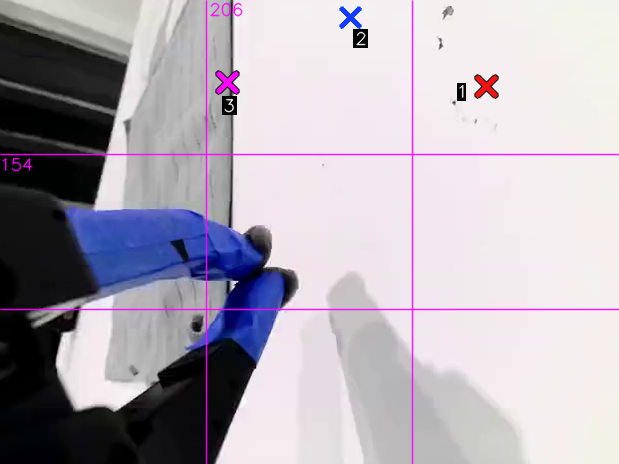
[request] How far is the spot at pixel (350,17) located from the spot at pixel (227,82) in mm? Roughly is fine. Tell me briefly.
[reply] Around 126mm, point to point.
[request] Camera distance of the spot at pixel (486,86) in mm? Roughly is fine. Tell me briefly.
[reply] About 122mm from the camera.
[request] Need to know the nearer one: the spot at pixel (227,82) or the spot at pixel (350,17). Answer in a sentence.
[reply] It looks like the spot at pixel (350,17) is nearer.
